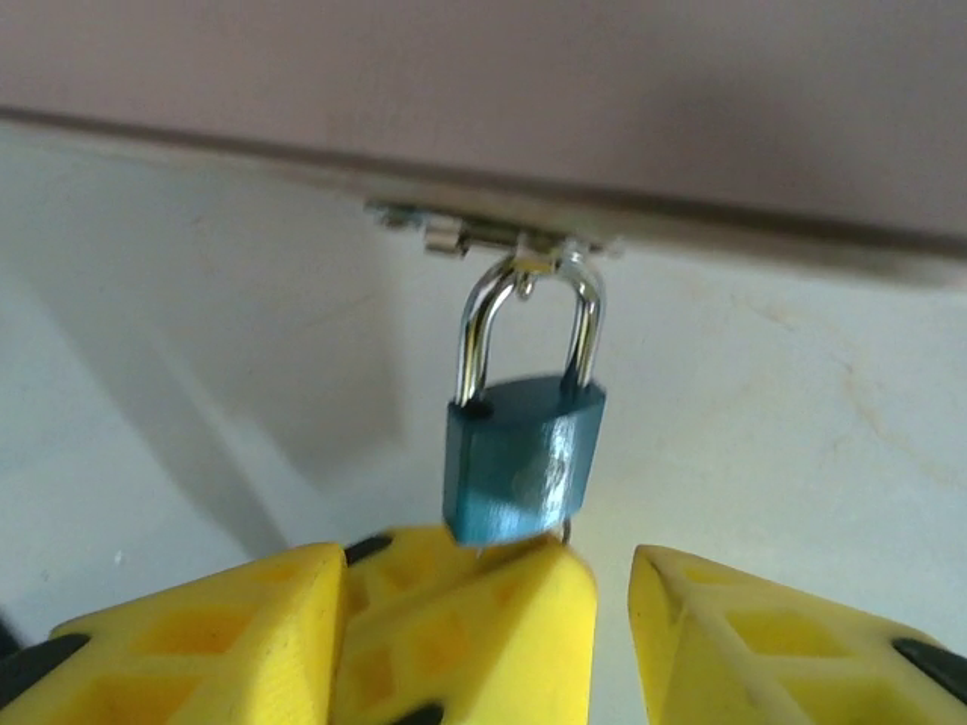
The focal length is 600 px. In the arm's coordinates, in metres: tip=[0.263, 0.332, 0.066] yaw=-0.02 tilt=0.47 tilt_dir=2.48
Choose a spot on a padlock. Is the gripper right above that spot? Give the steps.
Padlock: pixel (522, 437)
Where the gripper would land: (513, 542)
Offset right in the image ≈ 0.006 m
Offset up in the image ≈ 0.025 m
Image right, in the arm's axes = (cos(yaw), sin(yaw)) = (cos(-0.02), sin(-0.02)) = (1.000, -0.020)
Image up, in the arm's axes = (-sin(yaw), cos(yaw)) = (0.020, 1.000)
Move = offset right * image right + offset up * image up = 0.006 * (1.000, -0.020) + 0.025 * (0.020, 1.000) = (0.007, 0.025) m
Goal = tip + move = (0.263, 0.332) + (0.007, 0.025) = (0.270, 0.357) m
Distance to move = sqrt(0.007^2 + 0.025^2) = 0.026 m
Lined up (within 0.02 m)? 0.026 >= 0.02, so no
